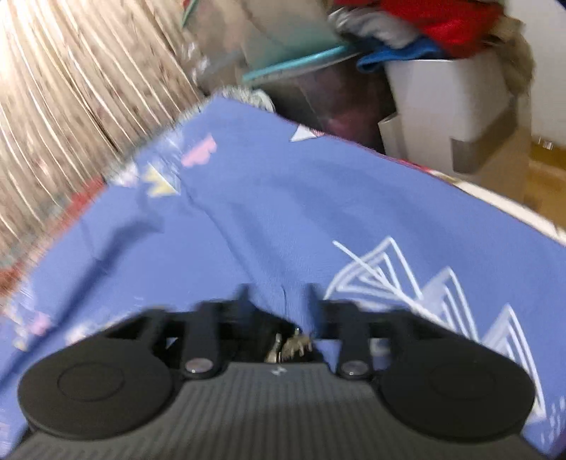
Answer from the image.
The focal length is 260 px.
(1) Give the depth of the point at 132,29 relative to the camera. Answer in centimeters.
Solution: 79.2 cm
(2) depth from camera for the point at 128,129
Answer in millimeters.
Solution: 1026 mm
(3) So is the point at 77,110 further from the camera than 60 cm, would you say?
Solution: yes
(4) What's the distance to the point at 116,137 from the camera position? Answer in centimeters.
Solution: 100.8 cm
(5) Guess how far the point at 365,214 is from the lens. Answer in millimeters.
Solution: 245 mm
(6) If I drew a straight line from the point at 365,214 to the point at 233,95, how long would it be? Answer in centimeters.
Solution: 49.8 cm
